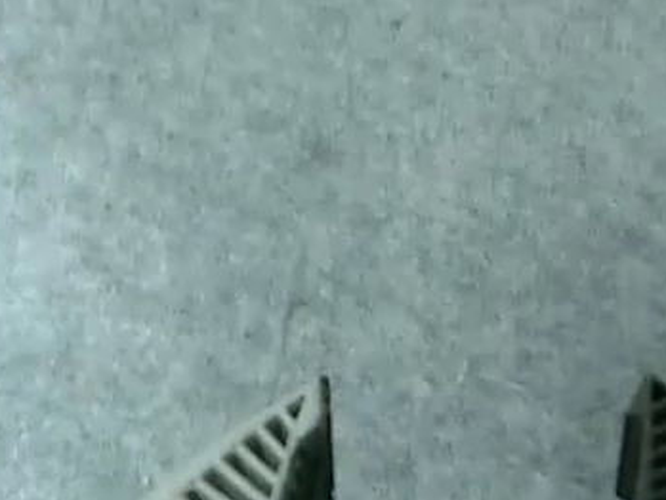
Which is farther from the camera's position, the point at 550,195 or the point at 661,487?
the point at 550,195

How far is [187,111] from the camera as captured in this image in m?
0.294

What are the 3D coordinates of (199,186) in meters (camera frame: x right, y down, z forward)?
(-0.043, -0.021, 0.289)

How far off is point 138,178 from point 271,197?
0.141 feet

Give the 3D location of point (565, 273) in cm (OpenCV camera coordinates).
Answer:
(7.9, 0.8, 28.7)

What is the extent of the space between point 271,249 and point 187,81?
2.49 inches

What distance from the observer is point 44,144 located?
29.0cm

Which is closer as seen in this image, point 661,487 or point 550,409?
point 661,487

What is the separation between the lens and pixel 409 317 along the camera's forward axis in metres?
0.280

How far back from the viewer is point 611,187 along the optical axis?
0.981 feet

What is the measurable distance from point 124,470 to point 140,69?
0.129 meters

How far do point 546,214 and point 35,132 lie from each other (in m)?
0.170

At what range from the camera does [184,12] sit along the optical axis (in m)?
0.300

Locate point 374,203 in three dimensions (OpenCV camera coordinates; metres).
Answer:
(0.014, -0.016, 0.289)

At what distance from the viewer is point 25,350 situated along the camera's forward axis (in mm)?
275

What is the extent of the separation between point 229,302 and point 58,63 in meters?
0.097

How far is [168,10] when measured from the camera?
300 millimetres

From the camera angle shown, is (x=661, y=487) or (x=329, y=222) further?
(x=329, y=222)

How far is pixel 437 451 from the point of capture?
269 millimetres

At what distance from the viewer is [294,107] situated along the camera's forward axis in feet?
0.968

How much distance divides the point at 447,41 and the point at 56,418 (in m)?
0.178
